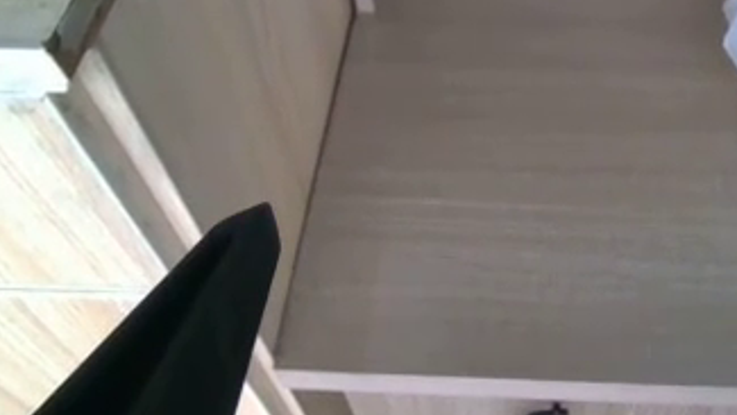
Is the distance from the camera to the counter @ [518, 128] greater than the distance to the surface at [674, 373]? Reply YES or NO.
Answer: YES
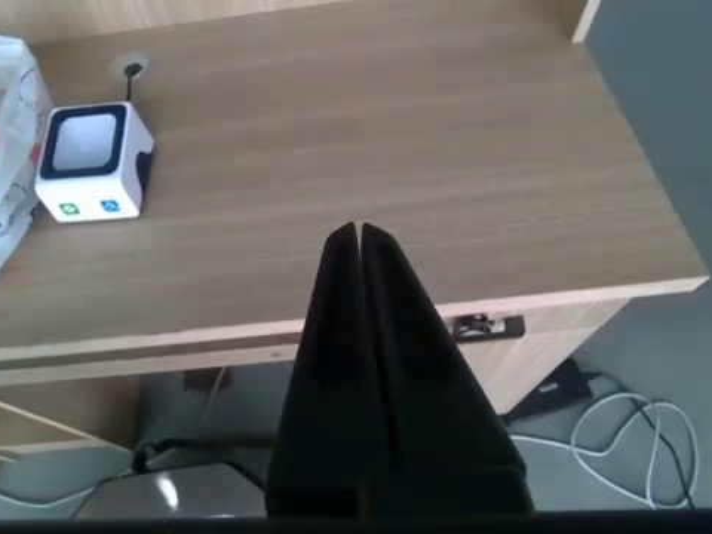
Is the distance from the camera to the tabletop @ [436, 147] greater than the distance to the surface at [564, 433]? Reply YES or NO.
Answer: NO
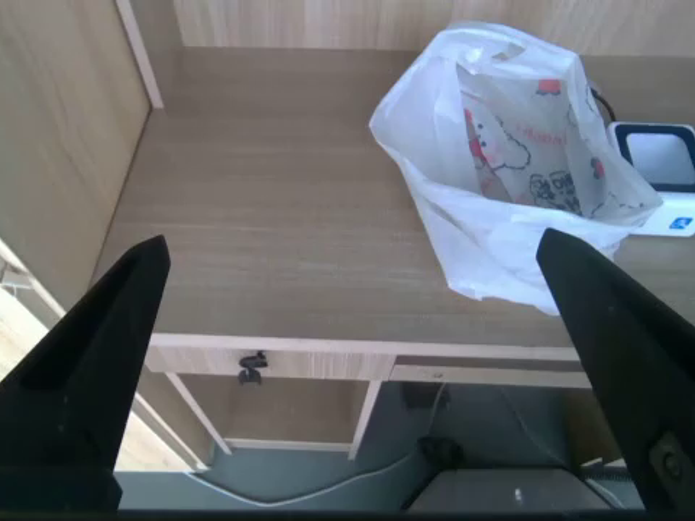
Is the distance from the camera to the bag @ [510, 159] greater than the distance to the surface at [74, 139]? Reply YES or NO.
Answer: YES
